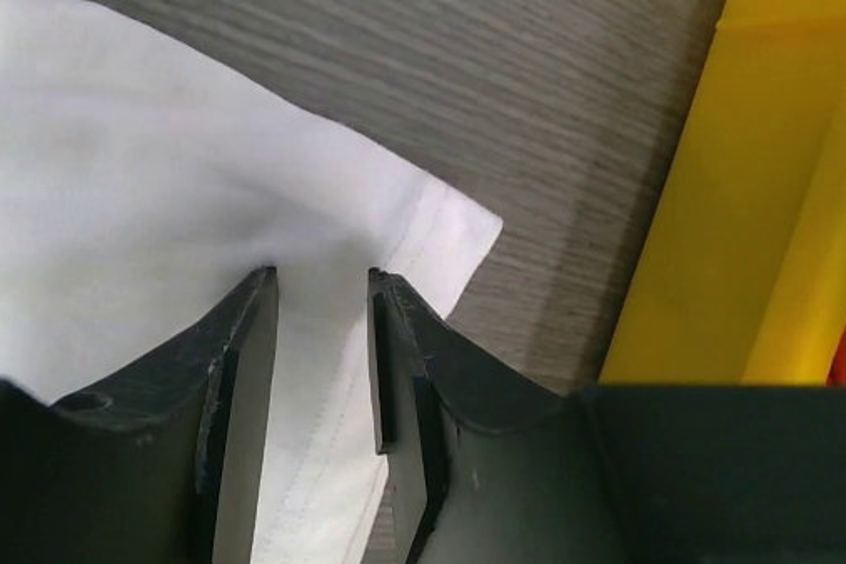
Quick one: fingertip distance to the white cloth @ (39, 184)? Something like 63 millimetres.
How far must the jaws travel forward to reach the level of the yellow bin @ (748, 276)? Approx. 10 millimetres.
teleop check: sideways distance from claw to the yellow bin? Maybe 107 millimetres right.
